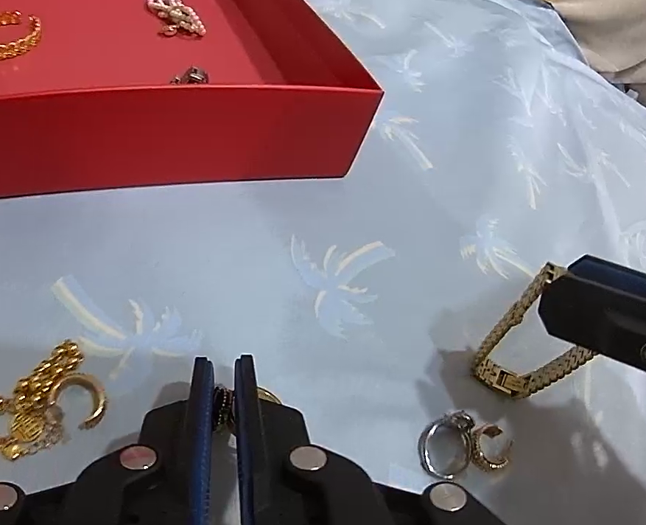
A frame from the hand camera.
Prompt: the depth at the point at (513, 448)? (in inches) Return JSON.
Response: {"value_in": 6.0}

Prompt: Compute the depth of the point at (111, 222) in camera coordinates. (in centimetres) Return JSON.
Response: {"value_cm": 15.6}

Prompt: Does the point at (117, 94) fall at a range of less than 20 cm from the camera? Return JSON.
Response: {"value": true}

